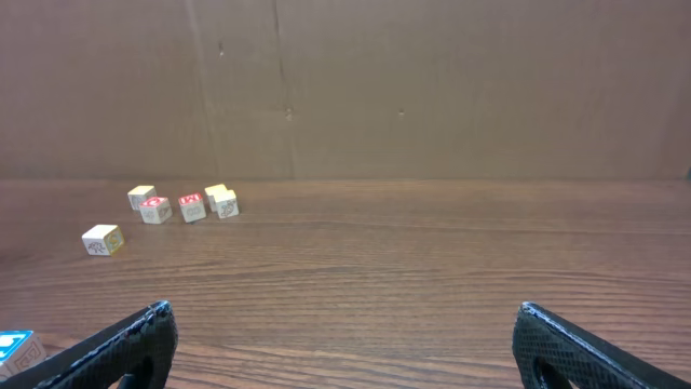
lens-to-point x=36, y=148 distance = 70.3 cm
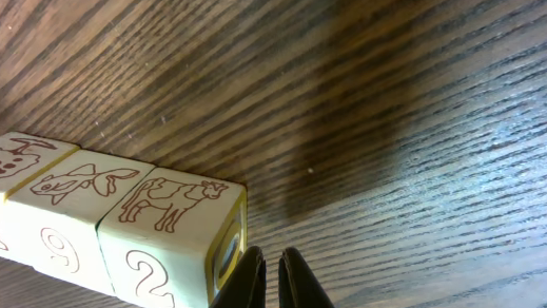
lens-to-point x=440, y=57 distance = 7.2 cm
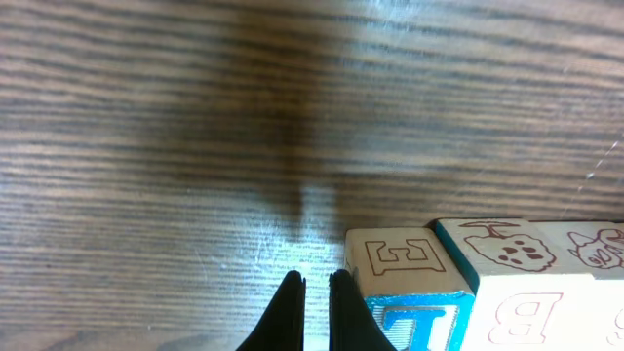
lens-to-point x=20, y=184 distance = 9.7 cm
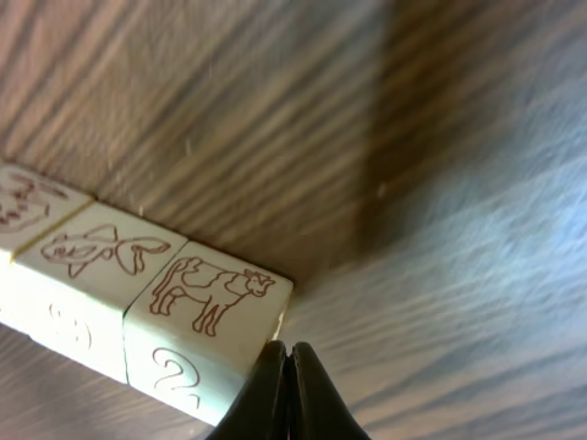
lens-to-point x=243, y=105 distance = 8.3 cm
